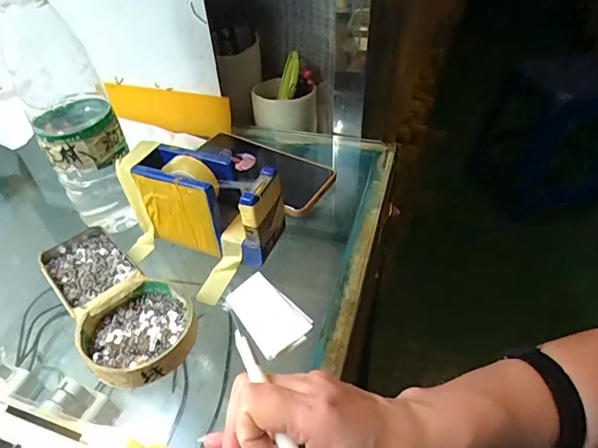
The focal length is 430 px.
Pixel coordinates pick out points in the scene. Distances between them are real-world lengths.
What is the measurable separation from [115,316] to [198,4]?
322mm

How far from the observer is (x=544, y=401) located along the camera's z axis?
0.28 m

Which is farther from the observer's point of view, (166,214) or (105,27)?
(105,27)

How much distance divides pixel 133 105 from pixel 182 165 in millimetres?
272

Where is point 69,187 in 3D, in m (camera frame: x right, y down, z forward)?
(-0.204, -0.033, 0.380)

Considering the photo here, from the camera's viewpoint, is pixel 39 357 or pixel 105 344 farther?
pixel 39 357

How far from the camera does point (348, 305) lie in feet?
1.15

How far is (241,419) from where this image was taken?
8.59 inches

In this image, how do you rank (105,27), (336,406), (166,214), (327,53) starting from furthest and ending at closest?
(327,53)
(105,27)
(166,214)
(336,406)

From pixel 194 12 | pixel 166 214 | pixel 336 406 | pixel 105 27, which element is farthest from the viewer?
pixel 105 27

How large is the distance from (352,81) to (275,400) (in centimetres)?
57.1

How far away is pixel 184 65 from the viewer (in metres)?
0.51

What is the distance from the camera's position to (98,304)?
0.33 meters

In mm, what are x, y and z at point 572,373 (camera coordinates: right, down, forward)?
(204, 112, 318)

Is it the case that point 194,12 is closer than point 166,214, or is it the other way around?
point 166,214

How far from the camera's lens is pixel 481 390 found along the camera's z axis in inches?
11.35

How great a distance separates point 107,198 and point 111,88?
0.24m

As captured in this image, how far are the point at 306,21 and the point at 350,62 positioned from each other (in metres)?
0.10

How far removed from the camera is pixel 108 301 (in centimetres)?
33.4

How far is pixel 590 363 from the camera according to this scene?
1.041ft

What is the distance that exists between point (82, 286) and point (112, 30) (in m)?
0.32

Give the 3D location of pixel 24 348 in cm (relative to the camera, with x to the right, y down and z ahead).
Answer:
(-33.3, 15.2, 51.9)

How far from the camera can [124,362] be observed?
31.1 cm
